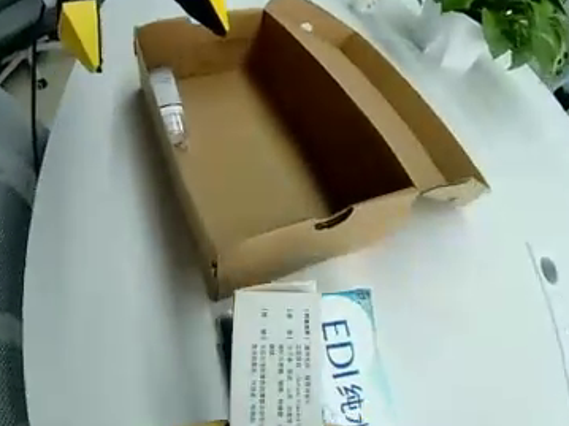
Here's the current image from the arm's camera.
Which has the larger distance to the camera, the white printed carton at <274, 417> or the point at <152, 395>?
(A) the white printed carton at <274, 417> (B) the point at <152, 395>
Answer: (B) the point at <152, 395>
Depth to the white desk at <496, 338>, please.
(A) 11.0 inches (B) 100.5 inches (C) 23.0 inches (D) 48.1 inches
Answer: (A) 11.0 inches
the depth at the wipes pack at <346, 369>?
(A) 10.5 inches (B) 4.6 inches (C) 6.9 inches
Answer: (C) 6.9 inches
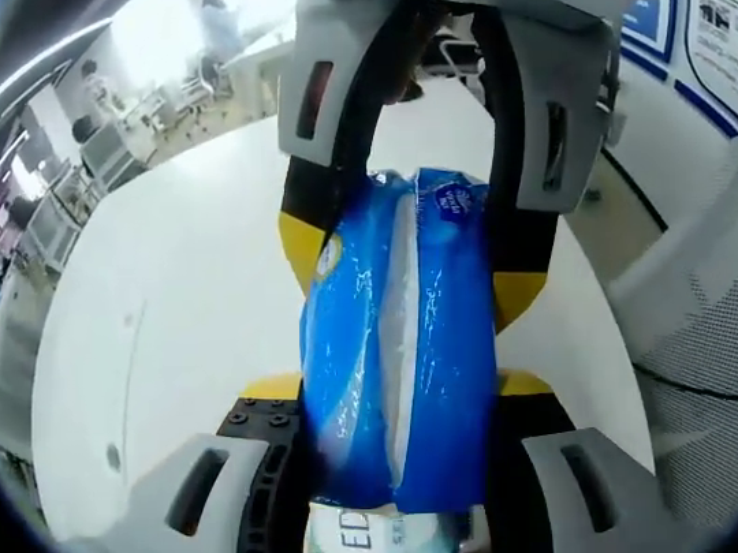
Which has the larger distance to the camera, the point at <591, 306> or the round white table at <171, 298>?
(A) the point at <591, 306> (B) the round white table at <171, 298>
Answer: (B) the round white table at <171, 298>
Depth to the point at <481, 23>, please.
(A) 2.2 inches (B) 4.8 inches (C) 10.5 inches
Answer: (A) 2.2 inches
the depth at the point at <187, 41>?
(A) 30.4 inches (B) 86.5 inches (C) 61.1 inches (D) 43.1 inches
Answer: (B) 86.5 inches
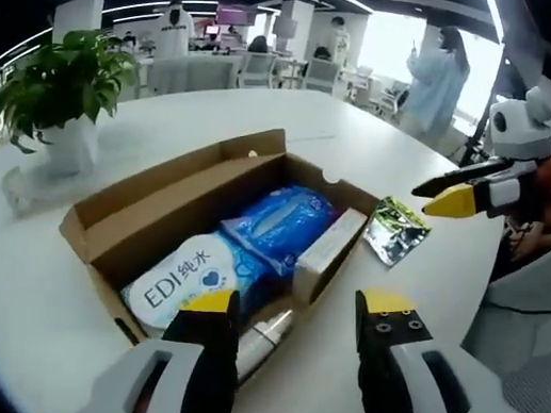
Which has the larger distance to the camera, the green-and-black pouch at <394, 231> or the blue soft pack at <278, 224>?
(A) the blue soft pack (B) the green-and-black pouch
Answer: (B) the green-and-black pouch
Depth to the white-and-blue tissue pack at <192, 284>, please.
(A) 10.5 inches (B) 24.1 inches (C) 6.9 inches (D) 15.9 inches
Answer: (C) 6.9 inches
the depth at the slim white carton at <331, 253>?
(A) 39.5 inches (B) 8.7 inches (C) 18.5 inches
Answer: (B) 8.7 inches
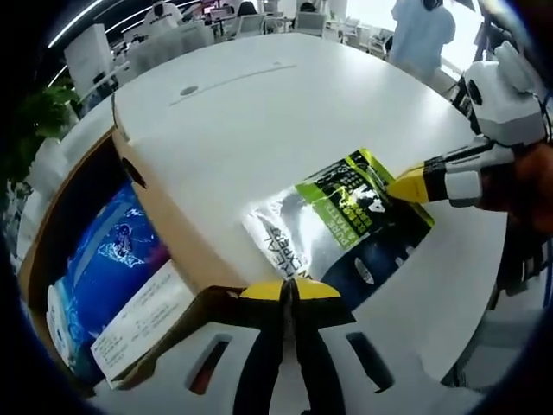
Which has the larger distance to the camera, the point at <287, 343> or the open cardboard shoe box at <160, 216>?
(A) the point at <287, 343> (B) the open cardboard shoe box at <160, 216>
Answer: (B) the open cardboard shoe box at <160, 216>
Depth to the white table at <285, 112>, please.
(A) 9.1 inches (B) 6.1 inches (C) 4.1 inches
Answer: (A) 9.1 inches
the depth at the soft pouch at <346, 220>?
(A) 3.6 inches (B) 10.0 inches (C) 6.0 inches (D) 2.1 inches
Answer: (C) 6.0 inches
